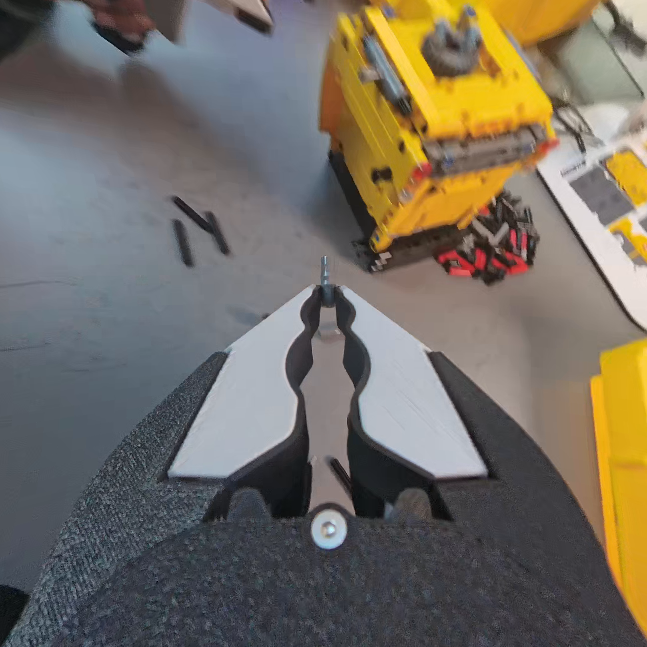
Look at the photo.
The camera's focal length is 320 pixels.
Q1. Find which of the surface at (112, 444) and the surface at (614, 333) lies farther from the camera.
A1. The surface at (614, 333).

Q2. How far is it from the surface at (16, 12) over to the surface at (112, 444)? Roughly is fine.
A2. 30 cm.

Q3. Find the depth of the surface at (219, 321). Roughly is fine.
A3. 20 cm.

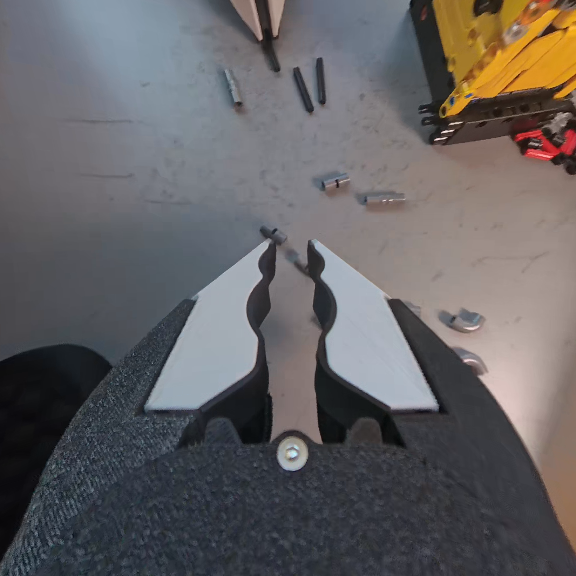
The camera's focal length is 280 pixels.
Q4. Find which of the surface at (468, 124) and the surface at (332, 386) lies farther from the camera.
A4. The surface at (468, 124).

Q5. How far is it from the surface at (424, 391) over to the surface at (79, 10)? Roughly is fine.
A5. 30 cm.

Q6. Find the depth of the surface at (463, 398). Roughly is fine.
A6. 7 cm.

